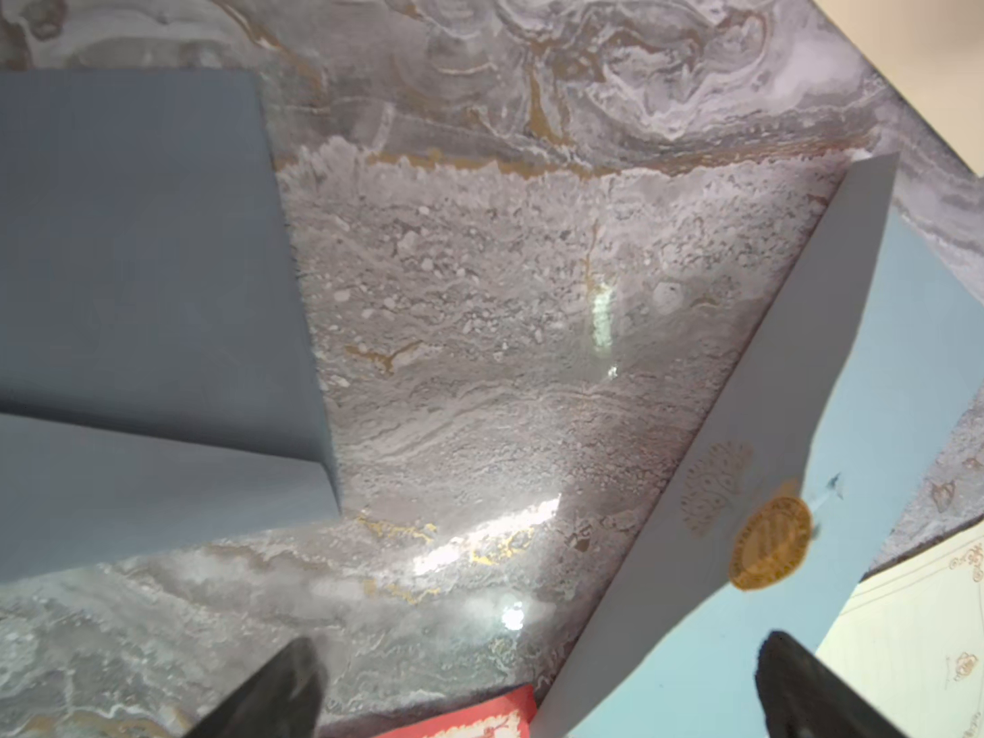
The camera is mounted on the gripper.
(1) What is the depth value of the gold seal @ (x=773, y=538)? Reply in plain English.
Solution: The camera sees the gold seal @ (x=773, y=538) at a depth of 10.7cm.
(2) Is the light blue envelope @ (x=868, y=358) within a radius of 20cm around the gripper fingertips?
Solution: Yep.
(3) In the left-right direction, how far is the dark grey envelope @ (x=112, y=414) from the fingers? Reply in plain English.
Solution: Laterally, the dark grey envelope @ (x=112, y=414) lies away from the gripper tips by 11.1cm to the left.
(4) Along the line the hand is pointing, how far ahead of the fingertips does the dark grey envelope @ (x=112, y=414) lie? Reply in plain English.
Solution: The approach depth from the fingertips to the dark grey envelope @ (x=112, y=414) is about 4.0cm.
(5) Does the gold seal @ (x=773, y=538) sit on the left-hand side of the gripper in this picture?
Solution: Nope.
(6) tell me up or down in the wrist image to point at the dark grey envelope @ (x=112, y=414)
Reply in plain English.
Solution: In my own camera frame, to point at the dark grey envelope @ (x=112, y=414) I have to go up.
